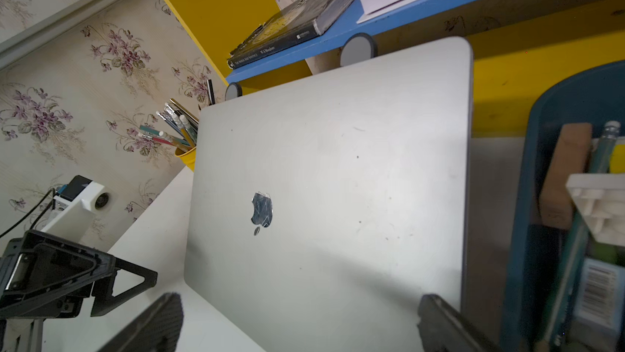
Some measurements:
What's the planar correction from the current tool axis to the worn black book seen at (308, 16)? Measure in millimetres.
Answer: You'd move 15 millimetres to the right and 103 millimetres up.
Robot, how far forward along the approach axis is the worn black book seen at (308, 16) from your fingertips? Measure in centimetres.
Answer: Looks like 28.5 centimetres.
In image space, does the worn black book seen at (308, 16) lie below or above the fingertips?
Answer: The worn black book seen at (308, 16) appears above the fingertips in the camera image.
